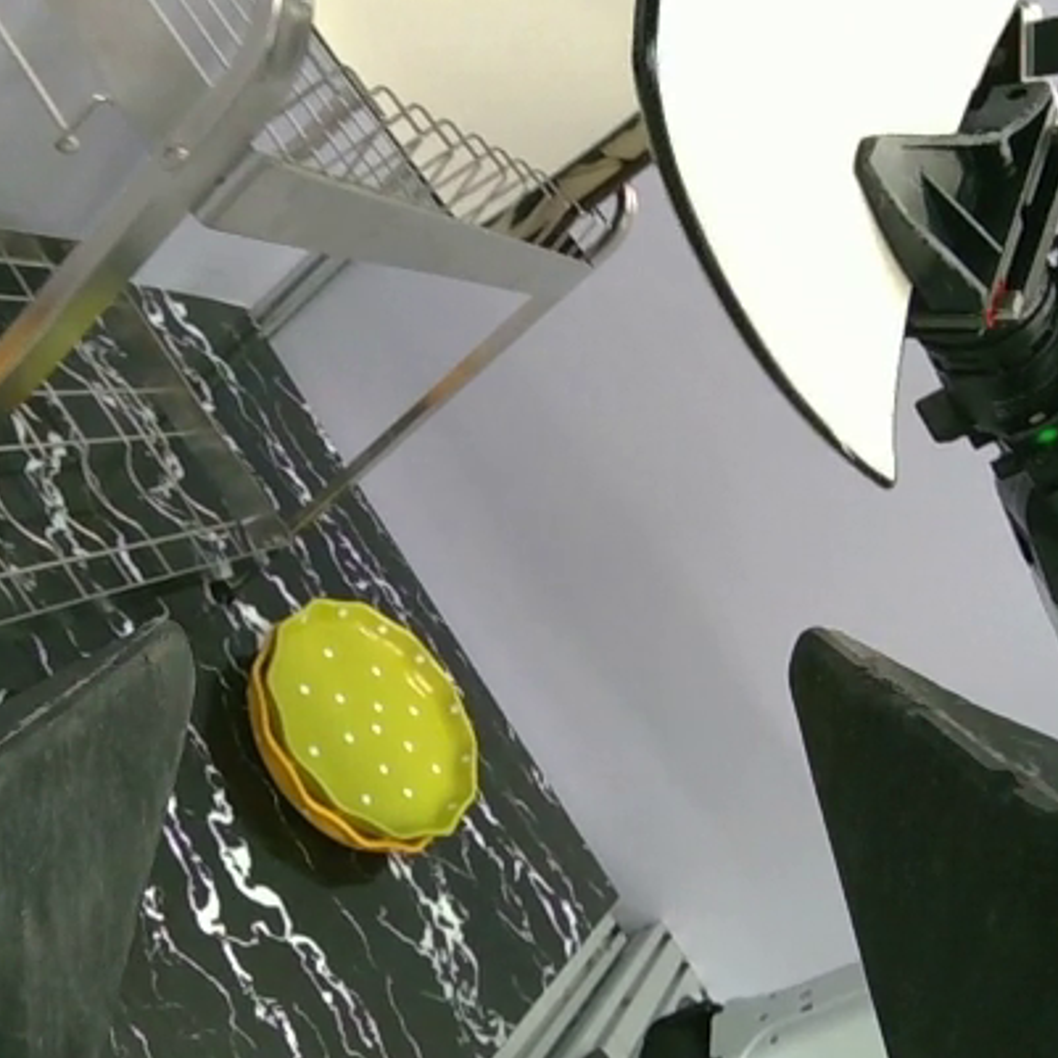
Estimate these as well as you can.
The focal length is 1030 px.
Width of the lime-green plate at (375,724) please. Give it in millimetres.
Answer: I'd put it at 194 millimetres.
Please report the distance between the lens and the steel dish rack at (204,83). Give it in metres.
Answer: Roughly 0.304 metres.
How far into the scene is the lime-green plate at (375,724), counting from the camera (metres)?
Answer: About 0.771 metres from the camera.
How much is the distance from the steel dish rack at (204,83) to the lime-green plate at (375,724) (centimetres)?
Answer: Best guess: 54.9 centimetres.
